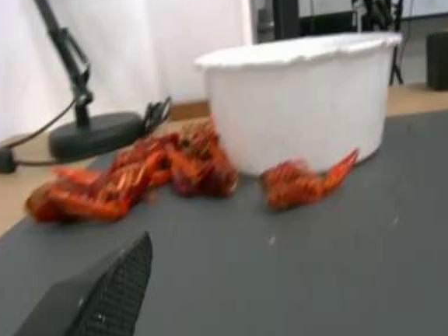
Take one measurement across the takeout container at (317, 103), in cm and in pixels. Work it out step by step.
Real size ≈ 17.8 cm
Opposite edges: (212, 114), (386, 97)
Apparent size = sqrt((386 - 212)^2 + (114 - 97)^2) = 175 px
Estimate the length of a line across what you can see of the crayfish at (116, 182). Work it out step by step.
Real size ≈ 18.1 cm
Opposite edges: (25, 204), (227, 157)
Apparent size = sqrt((227 - 25)^2 + (204 - 157)^2) = 207 px
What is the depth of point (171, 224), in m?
0.318
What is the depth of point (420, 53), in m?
2.573
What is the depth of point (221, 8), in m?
0.659
